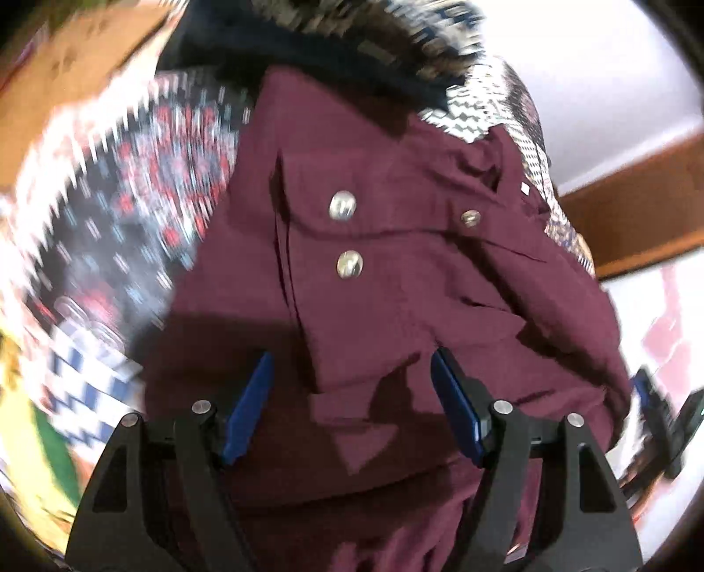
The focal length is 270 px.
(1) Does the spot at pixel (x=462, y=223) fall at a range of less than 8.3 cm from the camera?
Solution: Nope
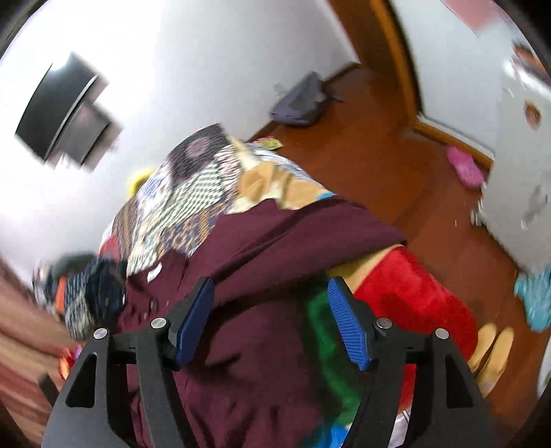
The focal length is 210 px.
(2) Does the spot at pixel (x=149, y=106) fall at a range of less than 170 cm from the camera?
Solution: Yep
